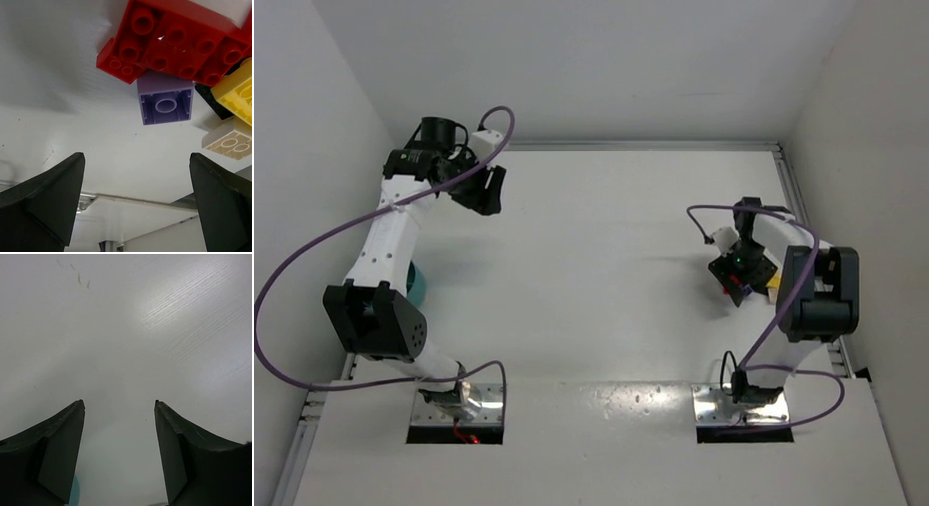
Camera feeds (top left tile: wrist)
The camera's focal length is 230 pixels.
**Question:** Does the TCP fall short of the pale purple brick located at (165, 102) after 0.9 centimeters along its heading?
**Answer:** Yes.

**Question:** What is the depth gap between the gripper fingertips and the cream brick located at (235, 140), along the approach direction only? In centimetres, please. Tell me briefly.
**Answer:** About 2.5 centimeters, forward only.

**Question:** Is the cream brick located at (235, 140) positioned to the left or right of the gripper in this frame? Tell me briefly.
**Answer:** Right!

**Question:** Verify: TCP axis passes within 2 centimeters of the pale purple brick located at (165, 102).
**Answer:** No.

